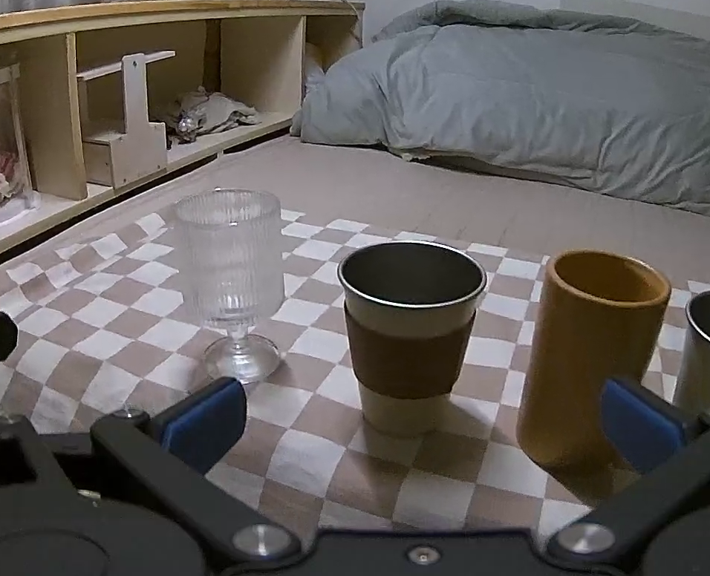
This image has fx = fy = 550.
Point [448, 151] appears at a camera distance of 43.6 in.
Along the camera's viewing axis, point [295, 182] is 38.5 in out.
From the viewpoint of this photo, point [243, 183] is 36.8 in away.
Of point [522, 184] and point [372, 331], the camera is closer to point [372, 331].
